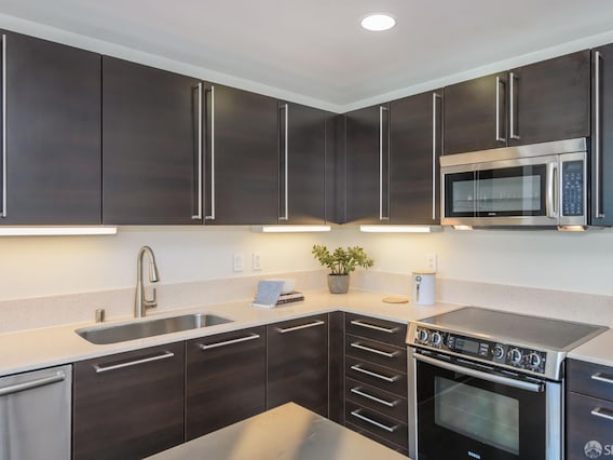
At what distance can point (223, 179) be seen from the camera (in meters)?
2.41

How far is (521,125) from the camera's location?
2.13 meters

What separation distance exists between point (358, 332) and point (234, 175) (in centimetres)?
116

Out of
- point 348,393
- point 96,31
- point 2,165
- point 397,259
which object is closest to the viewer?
point 2,165

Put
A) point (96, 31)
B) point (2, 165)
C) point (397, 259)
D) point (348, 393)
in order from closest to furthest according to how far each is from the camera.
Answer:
point (2, 165) → point (96, 31) → point (348, 393) → point (397, 259)

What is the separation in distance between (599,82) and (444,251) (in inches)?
51.3

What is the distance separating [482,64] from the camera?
8.29 feet

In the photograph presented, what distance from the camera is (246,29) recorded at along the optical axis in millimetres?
2109

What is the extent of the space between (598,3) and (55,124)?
237 cm

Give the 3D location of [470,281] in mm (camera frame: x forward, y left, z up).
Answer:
(2704, -1026, -322)

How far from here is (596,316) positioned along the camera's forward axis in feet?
7.17

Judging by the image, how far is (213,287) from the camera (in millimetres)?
2750

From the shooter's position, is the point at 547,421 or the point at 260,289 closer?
the point at 547,421

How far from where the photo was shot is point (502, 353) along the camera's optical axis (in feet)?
6.29

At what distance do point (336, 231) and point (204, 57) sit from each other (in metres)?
1.69

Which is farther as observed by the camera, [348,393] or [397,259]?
[397,259]

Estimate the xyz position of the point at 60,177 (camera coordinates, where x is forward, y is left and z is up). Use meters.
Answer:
(1.88, 1.06, 0.23)

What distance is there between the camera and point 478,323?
224 cm

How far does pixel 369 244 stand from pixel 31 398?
92.4 inches

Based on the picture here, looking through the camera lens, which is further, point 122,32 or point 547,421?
point 122,32

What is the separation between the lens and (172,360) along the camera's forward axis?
1968mm

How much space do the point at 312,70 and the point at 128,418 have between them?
2.10 m

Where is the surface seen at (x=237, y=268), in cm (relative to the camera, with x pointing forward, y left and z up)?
(290, 46, -26)
